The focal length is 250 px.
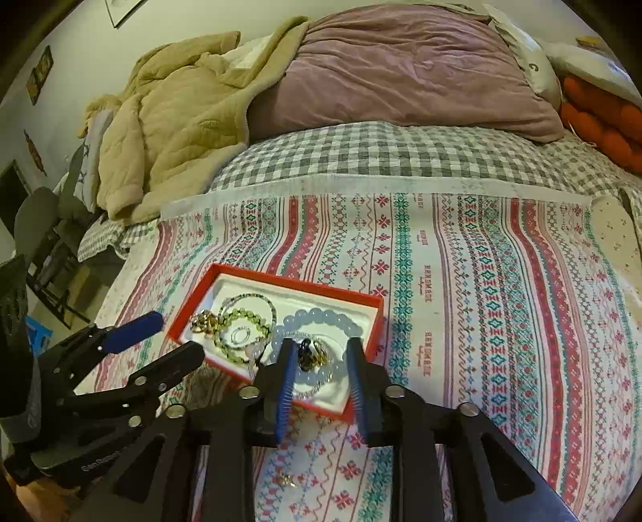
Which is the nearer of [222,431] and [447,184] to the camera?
[222,431]

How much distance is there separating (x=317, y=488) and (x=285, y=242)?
0.940 ft

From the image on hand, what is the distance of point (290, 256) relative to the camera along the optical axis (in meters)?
0.29

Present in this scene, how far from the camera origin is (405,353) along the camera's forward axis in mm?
200

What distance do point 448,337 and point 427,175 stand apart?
0.743ft

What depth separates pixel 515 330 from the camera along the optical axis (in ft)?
0.57

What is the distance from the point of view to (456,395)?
6.39 inches

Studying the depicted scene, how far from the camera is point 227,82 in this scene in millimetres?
516

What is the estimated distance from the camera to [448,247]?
24.3 centimetres

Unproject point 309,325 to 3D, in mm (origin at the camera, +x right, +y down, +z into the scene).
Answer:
(-10, 34, 195)

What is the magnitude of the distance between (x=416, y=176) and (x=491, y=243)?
0.14 metres

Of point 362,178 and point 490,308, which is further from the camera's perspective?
point 362,178

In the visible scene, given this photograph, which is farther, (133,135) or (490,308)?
(133,135)

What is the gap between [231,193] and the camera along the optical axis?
0.36 metres

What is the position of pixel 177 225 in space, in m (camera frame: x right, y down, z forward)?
(-0.277, -0.110, 0.408)

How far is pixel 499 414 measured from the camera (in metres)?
0.14

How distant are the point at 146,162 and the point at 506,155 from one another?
0.84m
